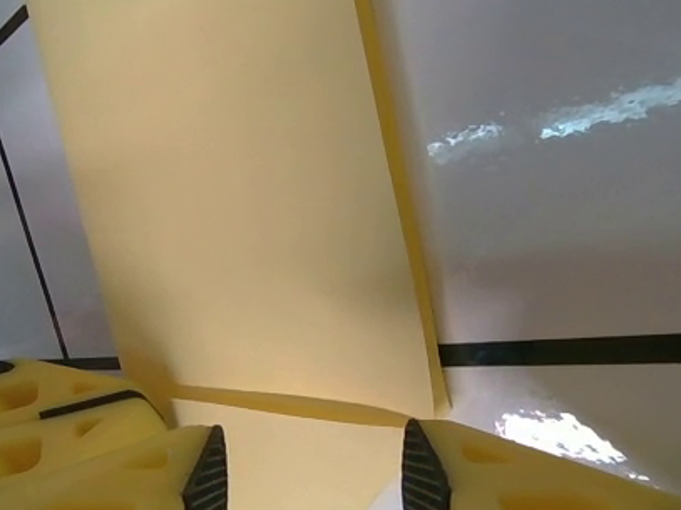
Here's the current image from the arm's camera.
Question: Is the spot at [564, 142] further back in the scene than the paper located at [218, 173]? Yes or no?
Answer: no

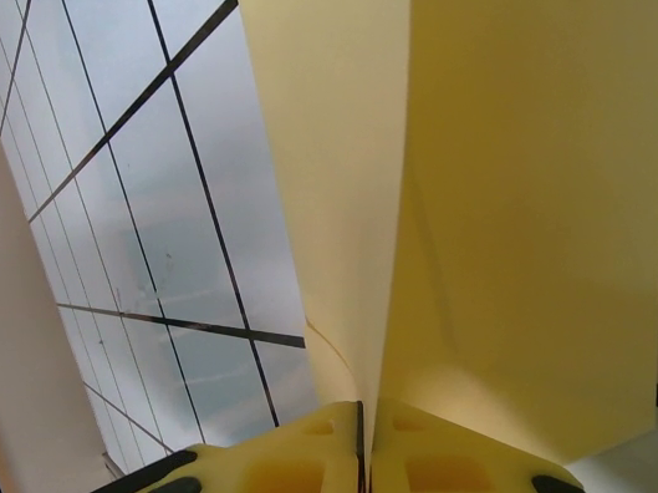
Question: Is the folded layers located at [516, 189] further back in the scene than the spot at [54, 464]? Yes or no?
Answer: no

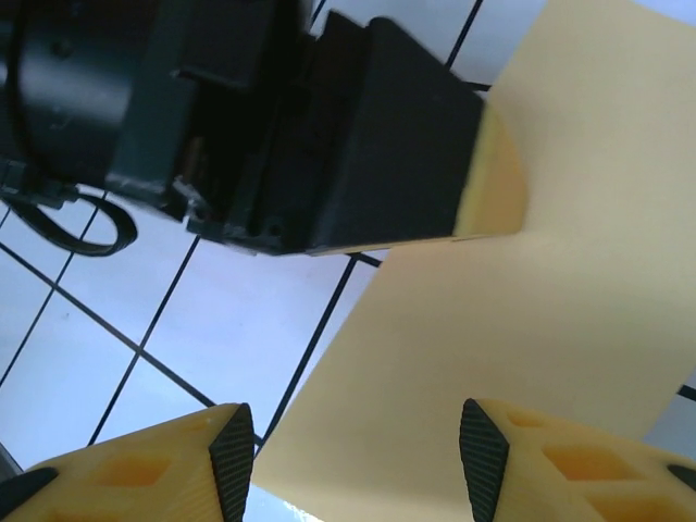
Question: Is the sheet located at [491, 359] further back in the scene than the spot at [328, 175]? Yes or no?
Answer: yes

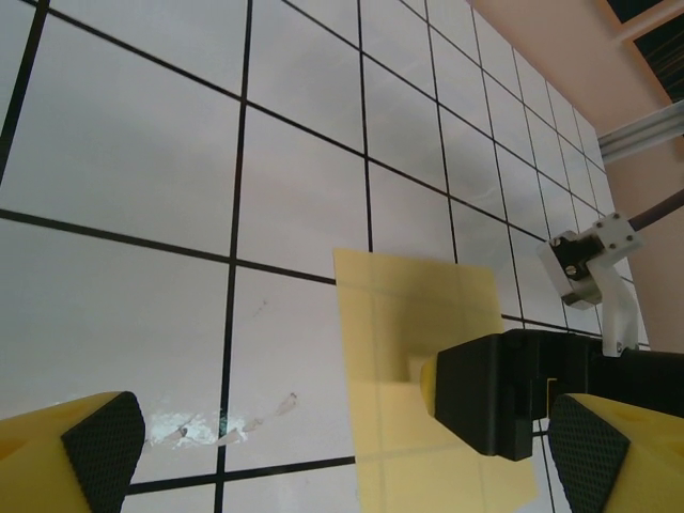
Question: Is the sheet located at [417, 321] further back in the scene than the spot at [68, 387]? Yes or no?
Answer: yes

